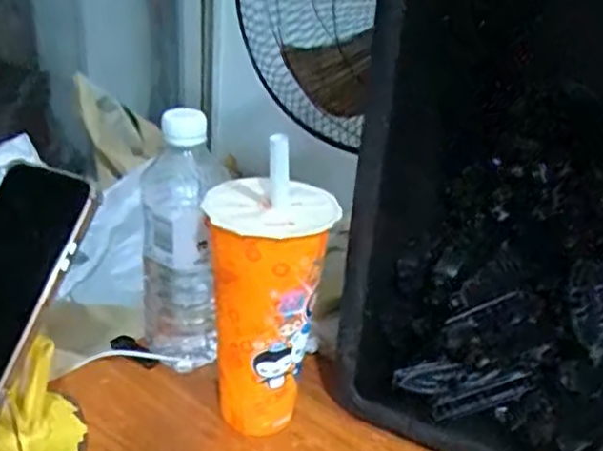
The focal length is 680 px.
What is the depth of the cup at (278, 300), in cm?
48.5
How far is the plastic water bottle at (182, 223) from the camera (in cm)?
54.4
